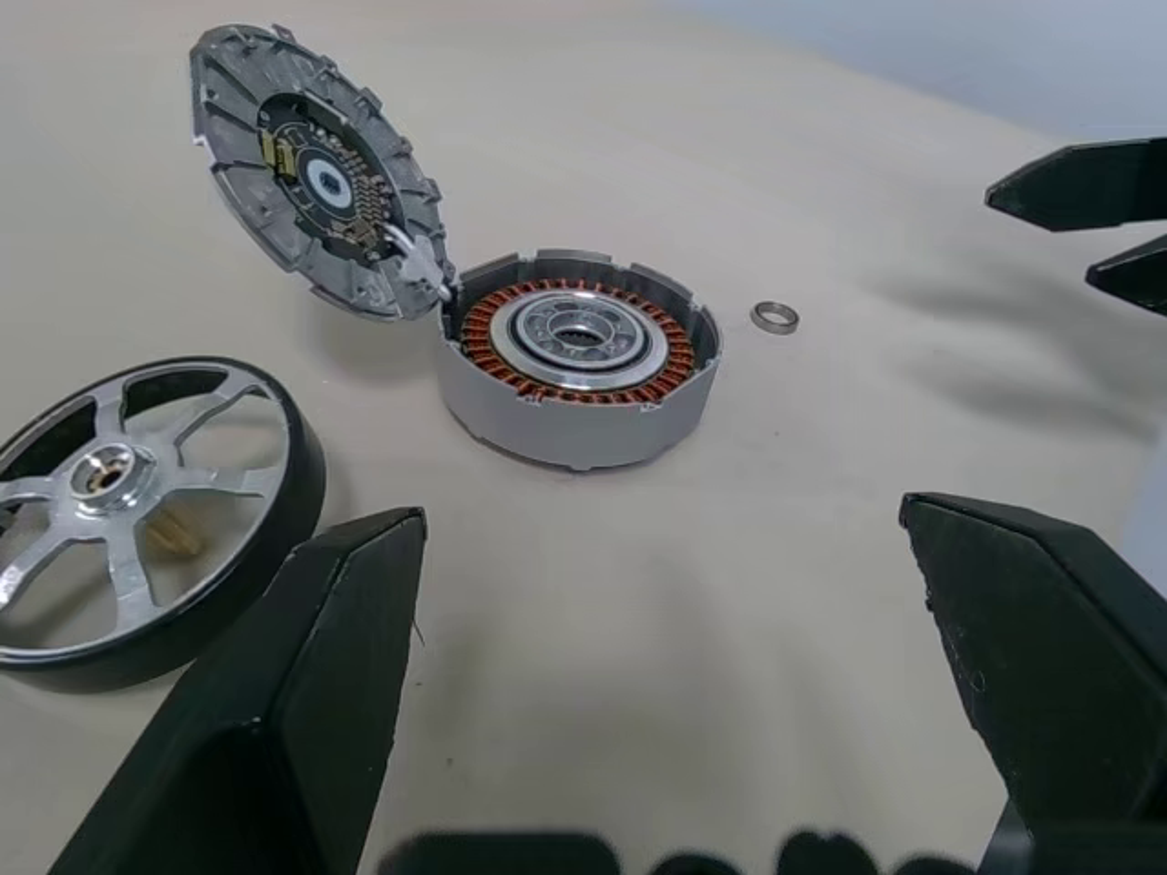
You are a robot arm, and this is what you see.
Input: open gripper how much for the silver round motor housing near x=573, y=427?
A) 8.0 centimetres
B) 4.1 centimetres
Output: A)
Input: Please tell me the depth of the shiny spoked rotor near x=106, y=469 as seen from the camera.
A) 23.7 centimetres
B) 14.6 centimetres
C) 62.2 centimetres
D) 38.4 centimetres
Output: B)
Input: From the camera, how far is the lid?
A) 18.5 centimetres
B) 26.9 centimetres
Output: A)
